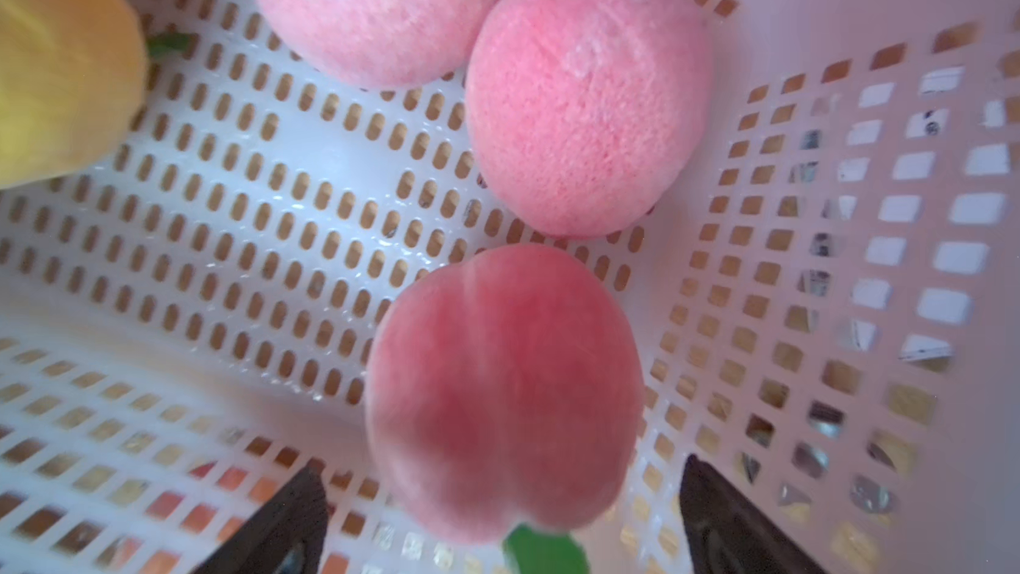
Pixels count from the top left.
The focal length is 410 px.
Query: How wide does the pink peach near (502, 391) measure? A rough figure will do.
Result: Approximately 7 centimetres.
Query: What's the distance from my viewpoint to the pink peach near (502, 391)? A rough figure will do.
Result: Approximately 10 centimetres.
